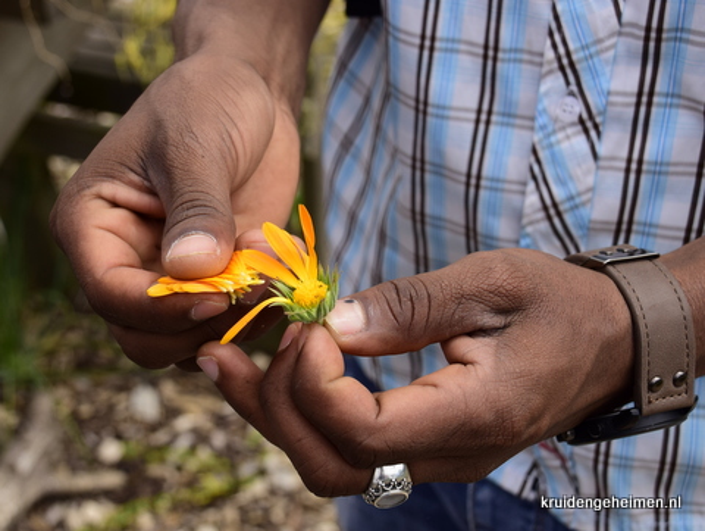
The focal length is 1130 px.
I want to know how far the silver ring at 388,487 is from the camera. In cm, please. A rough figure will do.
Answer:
42cm
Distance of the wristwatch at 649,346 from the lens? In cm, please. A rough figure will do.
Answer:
42cm
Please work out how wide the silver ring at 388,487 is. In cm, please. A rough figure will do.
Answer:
2cm
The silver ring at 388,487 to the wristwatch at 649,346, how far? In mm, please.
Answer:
110mm
